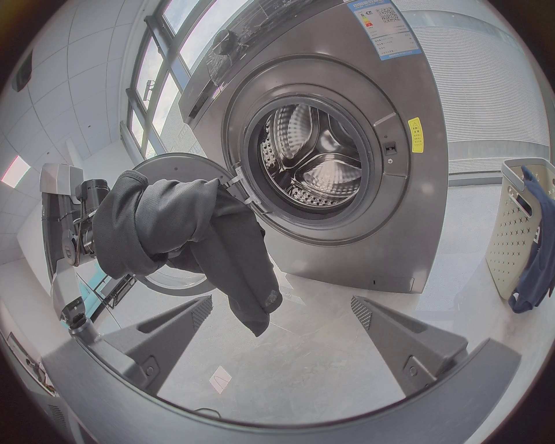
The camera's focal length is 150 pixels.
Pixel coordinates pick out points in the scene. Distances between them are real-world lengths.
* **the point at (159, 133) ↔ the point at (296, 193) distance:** 2554 millimetres.
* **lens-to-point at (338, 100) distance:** 195 millimetres.
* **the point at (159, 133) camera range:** 1765 millimetres.
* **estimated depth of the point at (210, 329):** 600 millimetres.
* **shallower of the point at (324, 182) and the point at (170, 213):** The point at (170, 213).
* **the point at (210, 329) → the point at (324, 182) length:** 883 millimetres.
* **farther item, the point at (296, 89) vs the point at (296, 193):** The point at (296, 193).
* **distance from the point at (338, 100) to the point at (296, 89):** 77 millimetres.
